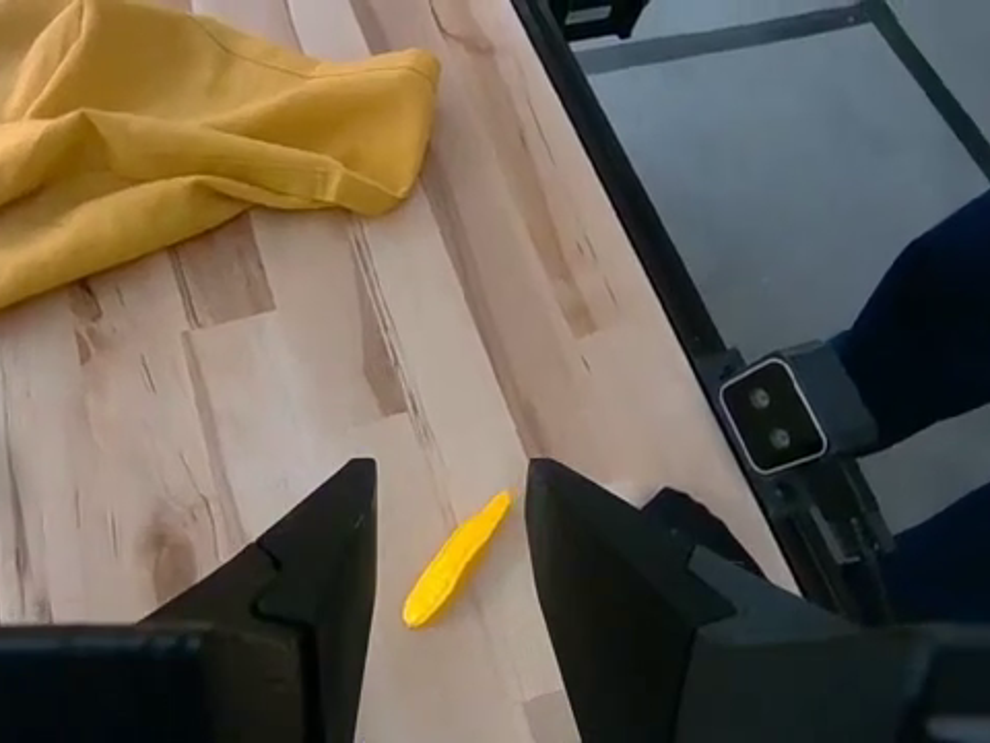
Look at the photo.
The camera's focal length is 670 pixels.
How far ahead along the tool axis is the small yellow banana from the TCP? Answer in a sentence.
To be level with the small yellow banana, the gripper must still advance 12.2 centimetres.
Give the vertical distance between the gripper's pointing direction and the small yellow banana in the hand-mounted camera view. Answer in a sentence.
The gripper's vertical error to the small yellow banana, expressed in its own frame, is 11.0 centimetres down.
